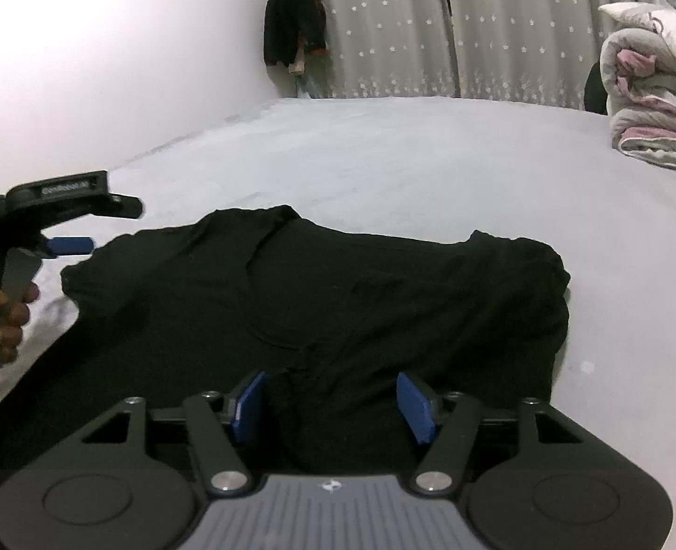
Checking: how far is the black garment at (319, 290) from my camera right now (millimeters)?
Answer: 205 millimetres.
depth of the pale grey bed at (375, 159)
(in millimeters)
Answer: Roughly 479 millimetres from the viewpoint.
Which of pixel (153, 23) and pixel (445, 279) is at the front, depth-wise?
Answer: Pixel (445, 279) sits closer.
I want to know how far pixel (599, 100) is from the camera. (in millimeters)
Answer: Its depth is about 1048 millimetres.
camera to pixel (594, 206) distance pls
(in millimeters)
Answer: The camera is 282 millimetres from pixel (594, 206).
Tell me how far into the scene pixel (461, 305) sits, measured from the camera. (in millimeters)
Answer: I'd say 158 millimetres.
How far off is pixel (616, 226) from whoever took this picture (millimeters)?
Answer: Looks like 246 millimetres.
